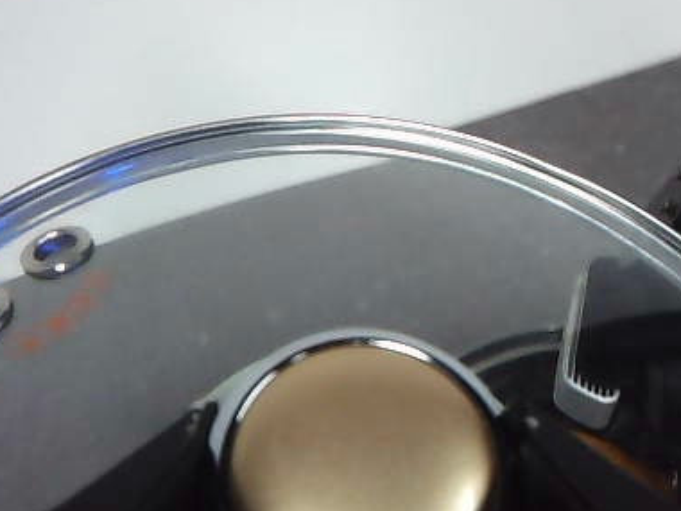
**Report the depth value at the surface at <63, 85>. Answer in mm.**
About 757 mm.

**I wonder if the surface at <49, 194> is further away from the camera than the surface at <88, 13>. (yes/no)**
No.

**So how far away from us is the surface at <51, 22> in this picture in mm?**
About 721 mm.

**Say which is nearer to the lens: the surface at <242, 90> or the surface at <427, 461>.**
The surface at <427, 461>.

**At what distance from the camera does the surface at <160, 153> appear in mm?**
About 233 mm.

